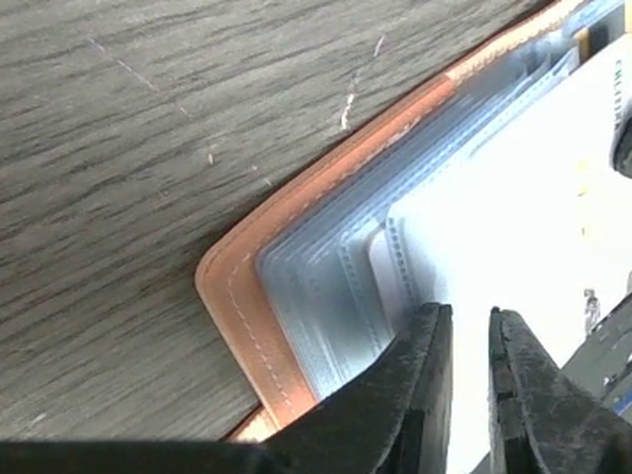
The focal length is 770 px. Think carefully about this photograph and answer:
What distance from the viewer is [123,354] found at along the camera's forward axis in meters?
0.125

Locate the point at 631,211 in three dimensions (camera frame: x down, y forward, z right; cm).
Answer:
(-0.7, 19.9, 8.6)

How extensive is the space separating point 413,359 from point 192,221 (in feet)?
0.129

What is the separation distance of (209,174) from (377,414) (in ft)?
0.156

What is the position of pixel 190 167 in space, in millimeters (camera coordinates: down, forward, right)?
(-10, 117, -17)

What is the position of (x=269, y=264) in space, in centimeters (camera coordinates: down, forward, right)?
(0.4, 12.8, -0.7)

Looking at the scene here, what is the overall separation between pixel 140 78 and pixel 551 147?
0.089m

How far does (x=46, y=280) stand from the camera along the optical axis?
0.111 metres

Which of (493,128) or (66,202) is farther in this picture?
(493,128)

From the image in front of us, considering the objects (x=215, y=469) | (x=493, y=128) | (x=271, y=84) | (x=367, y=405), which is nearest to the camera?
(x=215, y=469)

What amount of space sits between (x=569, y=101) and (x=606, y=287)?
3.28 inches

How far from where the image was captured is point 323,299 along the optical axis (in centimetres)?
13.6

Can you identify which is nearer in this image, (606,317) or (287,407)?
(287,407)

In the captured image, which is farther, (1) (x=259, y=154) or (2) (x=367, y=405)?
(1) (x=259, y=154)

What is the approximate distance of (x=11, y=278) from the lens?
0.108m

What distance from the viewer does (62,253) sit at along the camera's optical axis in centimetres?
11.1

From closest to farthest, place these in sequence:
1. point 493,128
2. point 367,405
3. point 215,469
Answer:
point 215,469 → point 367,405 → point 493,128

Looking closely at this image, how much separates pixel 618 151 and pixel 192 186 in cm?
10.2

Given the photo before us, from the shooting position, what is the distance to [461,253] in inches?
6.06

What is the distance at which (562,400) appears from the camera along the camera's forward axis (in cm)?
9.0

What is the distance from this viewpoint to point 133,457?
0.120ft

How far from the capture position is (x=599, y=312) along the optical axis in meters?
0.226

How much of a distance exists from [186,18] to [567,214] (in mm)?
105
